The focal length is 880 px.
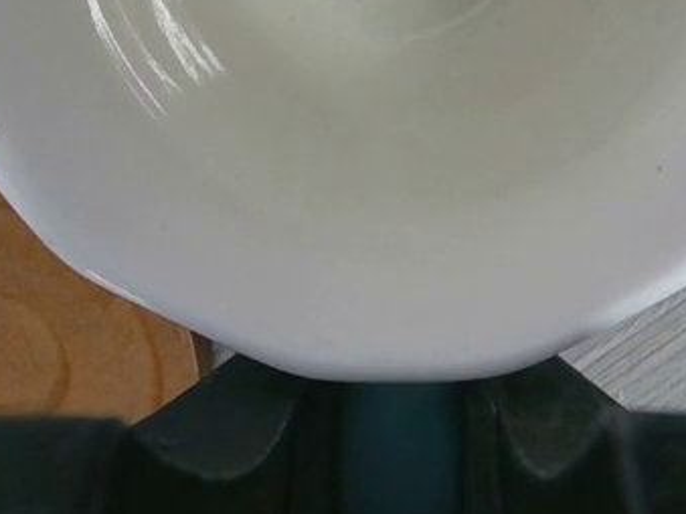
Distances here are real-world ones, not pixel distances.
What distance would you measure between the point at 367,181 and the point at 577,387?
0.100 feet

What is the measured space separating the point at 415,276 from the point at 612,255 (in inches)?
0.74

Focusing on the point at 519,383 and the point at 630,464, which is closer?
the point at 630,464

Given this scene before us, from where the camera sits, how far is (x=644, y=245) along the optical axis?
8.0 cm

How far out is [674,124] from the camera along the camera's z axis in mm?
78

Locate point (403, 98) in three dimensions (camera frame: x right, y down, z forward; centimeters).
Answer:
(0.7, -1.7, 9.5)

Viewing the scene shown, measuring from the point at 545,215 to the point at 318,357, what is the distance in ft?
0.085

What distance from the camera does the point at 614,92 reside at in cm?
8.2

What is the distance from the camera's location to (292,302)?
0.086 metres

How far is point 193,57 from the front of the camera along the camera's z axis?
8.9cm

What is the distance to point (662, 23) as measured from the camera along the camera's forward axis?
78mm

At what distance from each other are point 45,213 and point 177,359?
0.144 meters

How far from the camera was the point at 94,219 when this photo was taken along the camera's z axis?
8.4 centimetres

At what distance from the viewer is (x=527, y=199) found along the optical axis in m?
0.084

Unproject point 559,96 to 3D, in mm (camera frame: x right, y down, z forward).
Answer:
(22, -16, 86)

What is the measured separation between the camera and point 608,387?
227 millimetres

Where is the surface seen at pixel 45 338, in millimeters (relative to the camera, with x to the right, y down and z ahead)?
(-74, 20, 228)

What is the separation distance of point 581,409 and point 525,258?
0.051ft

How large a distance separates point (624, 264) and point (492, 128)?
0.019 m

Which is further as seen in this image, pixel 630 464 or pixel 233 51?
pixel 233 51

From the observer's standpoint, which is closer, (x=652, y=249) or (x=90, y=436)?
(x=90, y=436)
